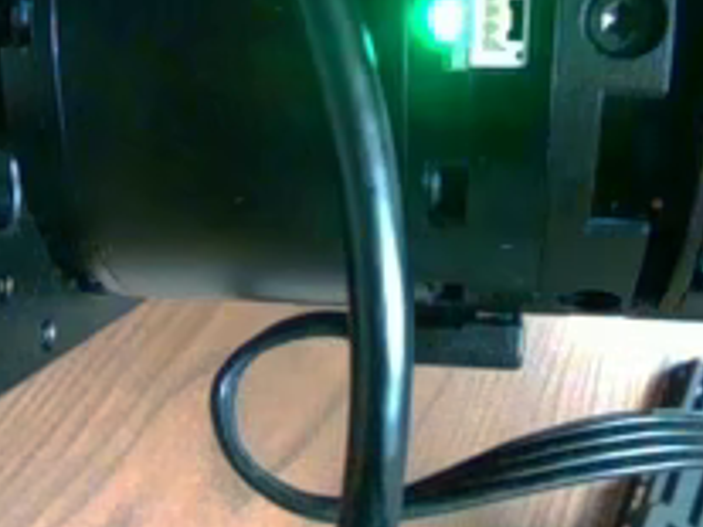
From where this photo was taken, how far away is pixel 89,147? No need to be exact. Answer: approx. 9cm
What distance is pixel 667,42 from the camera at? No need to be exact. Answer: approx. 8cm
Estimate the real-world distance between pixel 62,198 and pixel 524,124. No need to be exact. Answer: approx. 4cm
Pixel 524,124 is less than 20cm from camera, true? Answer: yes
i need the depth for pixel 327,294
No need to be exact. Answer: approx. 10cm
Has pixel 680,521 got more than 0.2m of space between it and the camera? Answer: yes
